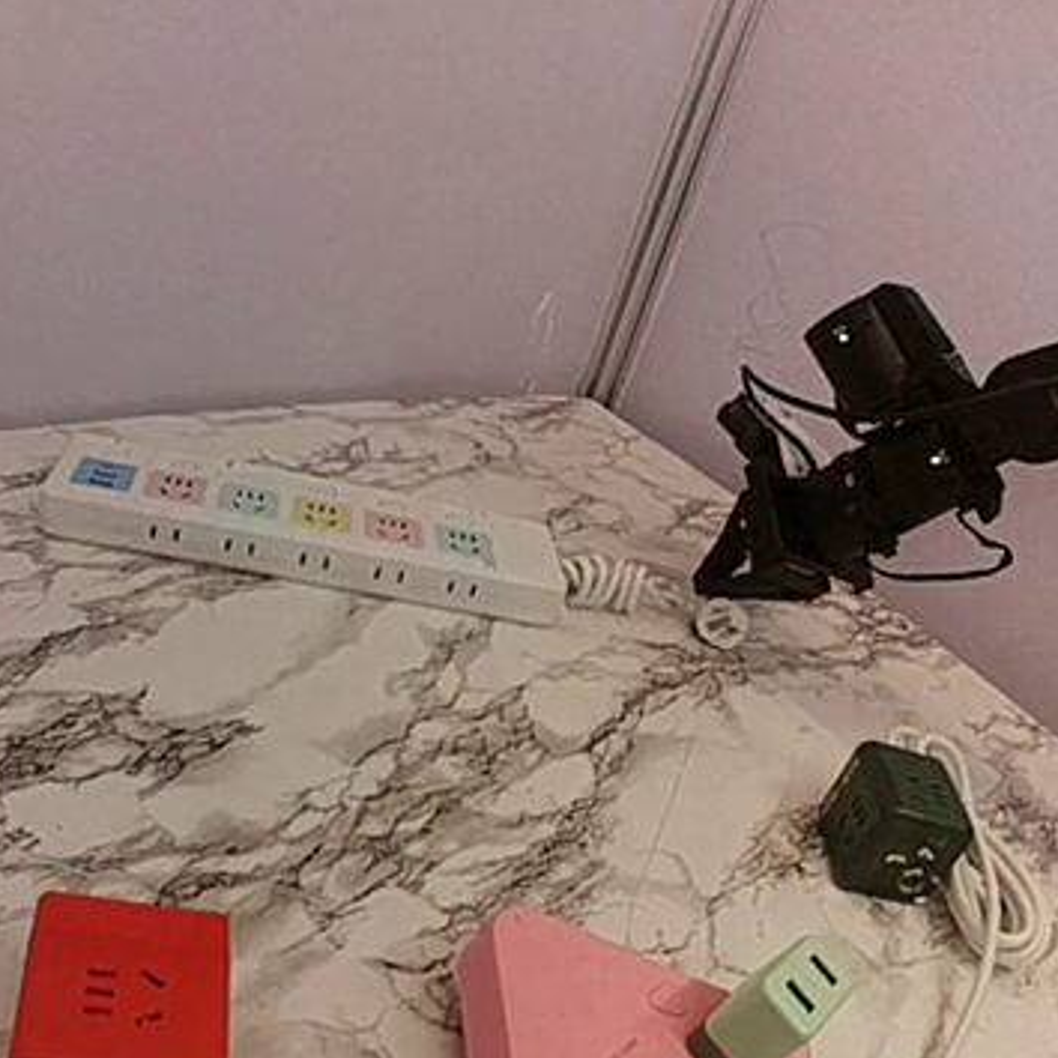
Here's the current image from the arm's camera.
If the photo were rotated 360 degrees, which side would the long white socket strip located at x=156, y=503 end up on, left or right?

left

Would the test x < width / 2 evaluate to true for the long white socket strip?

yes

